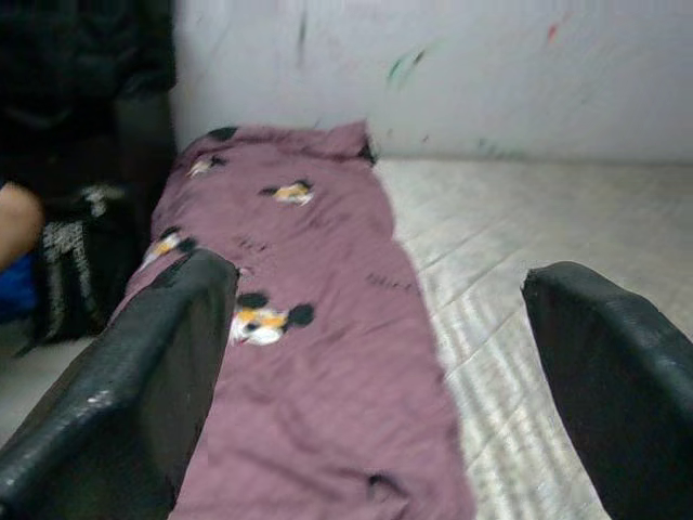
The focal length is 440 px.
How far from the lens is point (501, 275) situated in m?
0.84

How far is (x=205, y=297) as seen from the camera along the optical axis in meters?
0.08

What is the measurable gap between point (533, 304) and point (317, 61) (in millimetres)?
1313

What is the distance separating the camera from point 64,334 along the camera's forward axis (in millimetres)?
1138

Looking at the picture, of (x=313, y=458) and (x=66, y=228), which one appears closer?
(x=313, y=458)

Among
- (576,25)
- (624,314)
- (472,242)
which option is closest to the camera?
(624,314)

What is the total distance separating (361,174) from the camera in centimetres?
117.4

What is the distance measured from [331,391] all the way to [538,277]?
49.5 cm

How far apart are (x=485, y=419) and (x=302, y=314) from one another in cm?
30.2

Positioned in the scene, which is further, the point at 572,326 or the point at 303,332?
the point at 303,332

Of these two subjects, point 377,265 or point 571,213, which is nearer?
point 377,265

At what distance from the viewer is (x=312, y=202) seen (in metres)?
1.02

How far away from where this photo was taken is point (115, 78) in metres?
0.91

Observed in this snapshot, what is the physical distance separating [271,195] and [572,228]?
71.2 centimetres

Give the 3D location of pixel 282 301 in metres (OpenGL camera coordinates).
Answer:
(-0.104, -0.071, -0.717)

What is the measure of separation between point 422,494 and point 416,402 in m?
0.12

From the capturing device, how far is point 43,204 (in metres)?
1.05

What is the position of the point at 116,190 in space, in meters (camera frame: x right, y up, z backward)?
(-0.562, 0.166, -1.073)

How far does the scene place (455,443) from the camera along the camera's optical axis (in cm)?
50.4

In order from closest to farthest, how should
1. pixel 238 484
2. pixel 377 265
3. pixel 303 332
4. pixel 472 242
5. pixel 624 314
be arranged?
pixel 624 314 < pixel 238 484 < pixel 303 332 < pixel 377 265 < pixel 472 242

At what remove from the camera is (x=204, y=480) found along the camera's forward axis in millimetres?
457

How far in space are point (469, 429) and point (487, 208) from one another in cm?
67.6

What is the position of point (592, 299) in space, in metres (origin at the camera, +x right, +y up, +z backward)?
(0.043, -0.007, -0.076)
